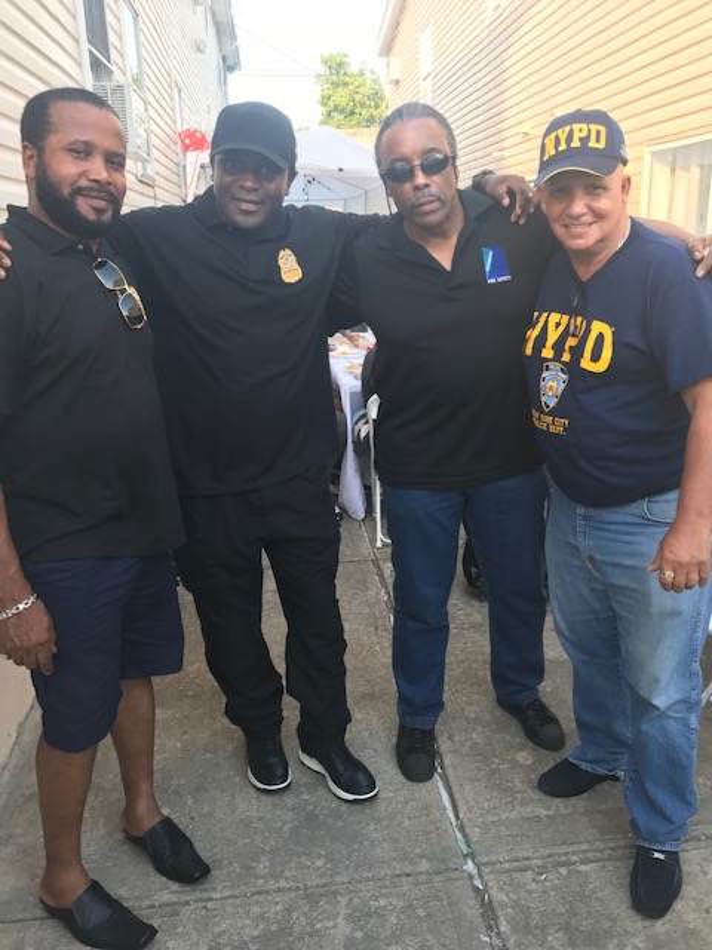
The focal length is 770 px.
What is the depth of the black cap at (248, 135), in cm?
160.0
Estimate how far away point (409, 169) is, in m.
1.56
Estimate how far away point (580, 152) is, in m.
1.36
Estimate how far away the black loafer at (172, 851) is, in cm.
194.9
